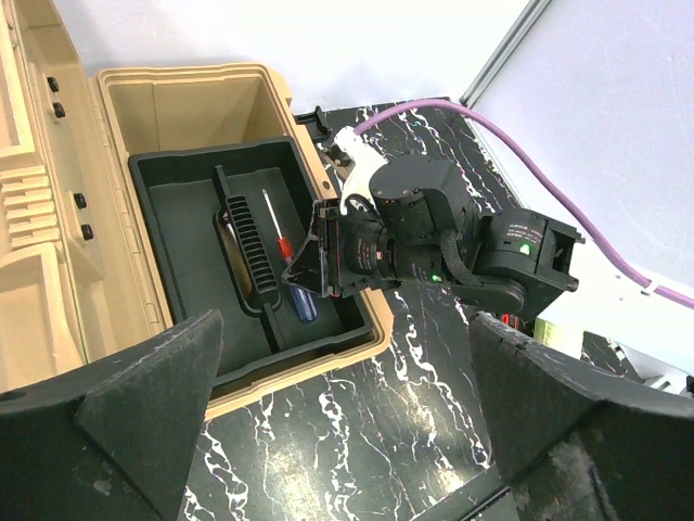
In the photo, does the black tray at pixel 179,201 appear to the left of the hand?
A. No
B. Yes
B
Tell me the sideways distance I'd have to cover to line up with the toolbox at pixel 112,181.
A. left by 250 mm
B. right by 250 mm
A
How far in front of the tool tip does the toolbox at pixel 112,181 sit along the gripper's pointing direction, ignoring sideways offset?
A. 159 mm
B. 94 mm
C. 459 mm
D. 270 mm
D
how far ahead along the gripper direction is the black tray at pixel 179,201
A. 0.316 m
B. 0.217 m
A
